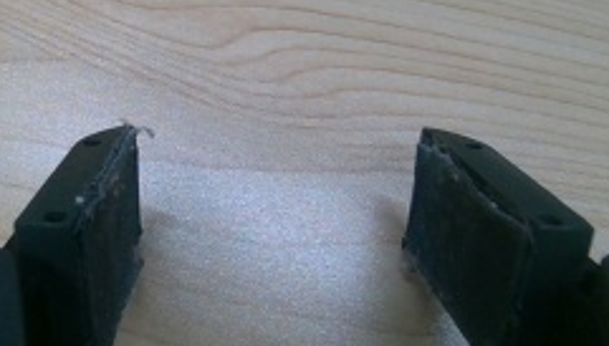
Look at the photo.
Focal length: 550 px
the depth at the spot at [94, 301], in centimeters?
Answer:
6.4 centimeters
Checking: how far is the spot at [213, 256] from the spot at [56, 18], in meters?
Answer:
0.072 meters
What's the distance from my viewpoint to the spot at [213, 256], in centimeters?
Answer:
10.5 centimeters
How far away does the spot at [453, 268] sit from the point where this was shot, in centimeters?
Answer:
8.6 centimeters
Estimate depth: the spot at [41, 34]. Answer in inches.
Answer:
4.9 inches
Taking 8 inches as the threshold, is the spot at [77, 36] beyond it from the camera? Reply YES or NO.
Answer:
NO
